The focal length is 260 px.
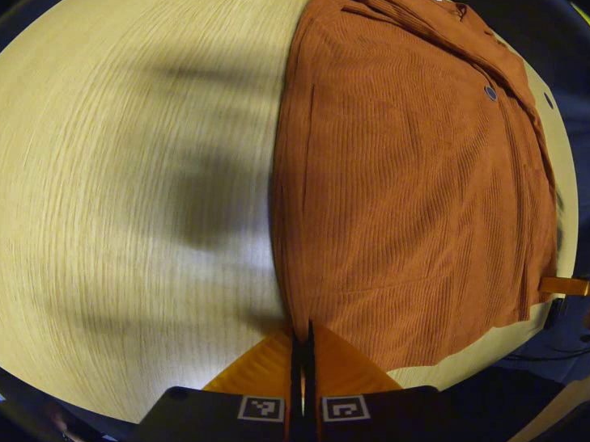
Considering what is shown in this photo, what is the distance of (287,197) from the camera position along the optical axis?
0.138m

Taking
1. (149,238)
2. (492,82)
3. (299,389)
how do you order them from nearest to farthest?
(299,389)
(149,238)
(492,82)

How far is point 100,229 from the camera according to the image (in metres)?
0.111

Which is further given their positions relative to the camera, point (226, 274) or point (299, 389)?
point (226, 274)

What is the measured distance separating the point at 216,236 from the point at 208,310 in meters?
0.047

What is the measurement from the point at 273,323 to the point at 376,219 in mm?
93

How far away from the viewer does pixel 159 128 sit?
4.81 inches

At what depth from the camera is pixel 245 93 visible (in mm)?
138

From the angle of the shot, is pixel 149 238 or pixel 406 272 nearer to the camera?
pixel 149 238

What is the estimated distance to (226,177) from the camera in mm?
135

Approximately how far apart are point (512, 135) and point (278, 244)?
0.290 meters

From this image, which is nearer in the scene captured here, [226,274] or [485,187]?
[226,274]

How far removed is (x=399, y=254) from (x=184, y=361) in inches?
6.04

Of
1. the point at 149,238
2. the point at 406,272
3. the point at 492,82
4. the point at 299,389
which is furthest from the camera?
the point at 492,82

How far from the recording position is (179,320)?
12.4 centimetres

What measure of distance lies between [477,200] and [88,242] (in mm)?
278

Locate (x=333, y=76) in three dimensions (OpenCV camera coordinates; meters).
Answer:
(0.025, -0.111, 0.148)

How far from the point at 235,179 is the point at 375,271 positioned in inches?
3.98

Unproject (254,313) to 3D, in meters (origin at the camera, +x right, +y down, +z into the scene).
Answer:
(-0.023, 0.060, 0.137)

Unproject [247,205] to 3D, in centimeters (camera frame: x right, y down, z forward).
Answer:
(-2.6, -0.9, 13.8)

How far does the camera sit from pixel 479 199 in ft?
0.587

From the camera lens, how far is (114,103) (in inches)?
4.36

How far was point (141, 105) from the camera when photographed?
0.385 ft
